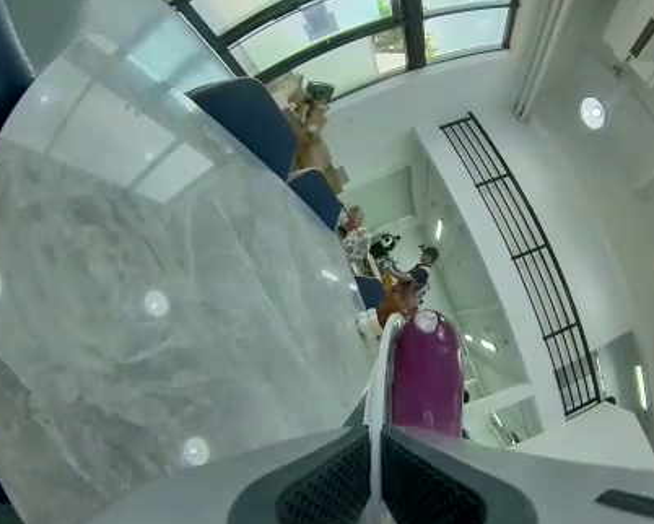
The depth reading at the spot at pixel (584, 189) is 3.28 m.
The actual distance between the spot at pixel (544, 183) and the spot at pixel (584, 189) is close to 0.91 m.
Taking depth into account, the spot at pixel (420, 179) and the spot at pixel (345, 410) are 6.81 m apart.
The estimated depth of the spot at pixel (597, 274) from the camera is 2.92 m.
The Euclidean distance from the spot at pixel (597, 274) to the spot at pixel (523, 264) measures 1.61 m.
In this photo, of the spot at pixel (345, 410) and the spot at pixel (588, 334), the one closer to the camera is the spot at pixel (345, 410).
